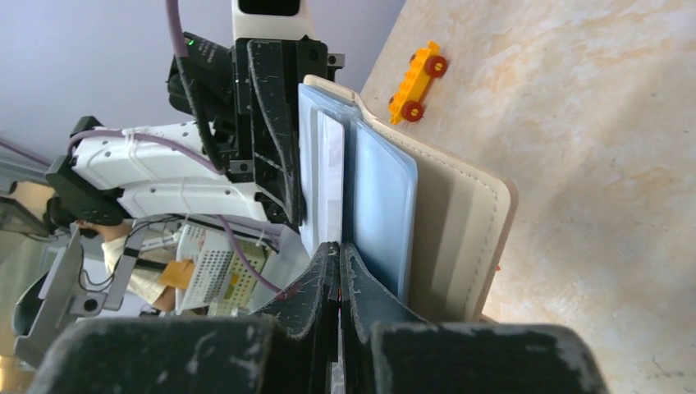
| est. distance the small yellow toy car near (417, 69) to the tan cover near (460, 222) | 42.0 cm |
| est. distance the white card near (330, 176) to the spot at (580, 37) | 28.7 cm |
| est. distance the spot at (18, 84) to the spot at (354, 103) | 75.0 cm |
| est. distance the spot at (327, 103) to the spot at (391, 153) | 5.9 cm |
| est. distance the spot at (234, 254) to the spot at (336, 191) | 80.9 cm |
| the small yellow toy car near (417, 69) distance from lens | 47.0 cm |
